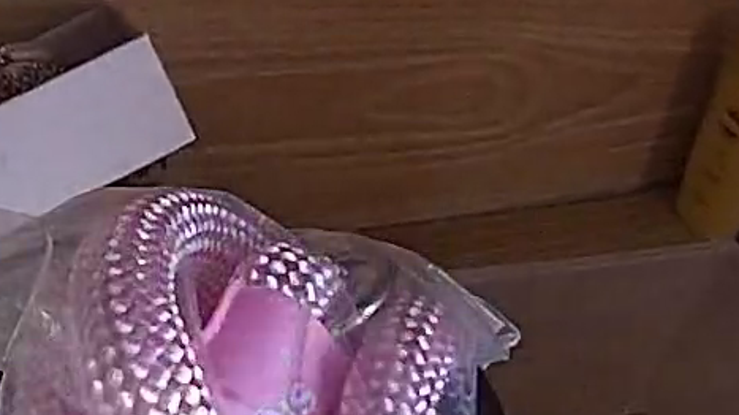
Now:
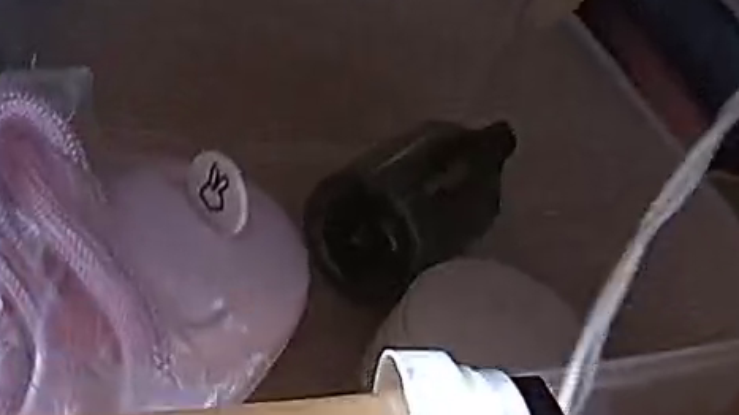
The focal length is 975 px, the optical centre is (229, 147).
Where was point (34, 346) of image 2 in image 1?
out of view
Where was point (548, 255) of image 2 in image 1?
out of view
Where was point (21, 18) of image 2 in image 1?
hidden
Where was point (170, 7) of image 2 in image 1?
hidden
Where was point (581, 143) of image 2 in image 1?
out of view
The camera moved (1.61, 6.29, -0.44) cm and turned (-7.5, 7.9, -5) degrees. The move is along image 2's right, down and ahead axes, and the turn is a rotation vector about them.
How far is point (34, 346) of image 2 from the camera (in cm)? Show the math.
Same point in image 1: out of view, so can't triangulate
Depth by eye ≈ 18.5 cm
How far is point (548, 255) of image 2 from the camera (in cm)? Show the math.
Same point in image 1: out of view, so can't triangulate
Depth by eye ≈ 31.4 cm
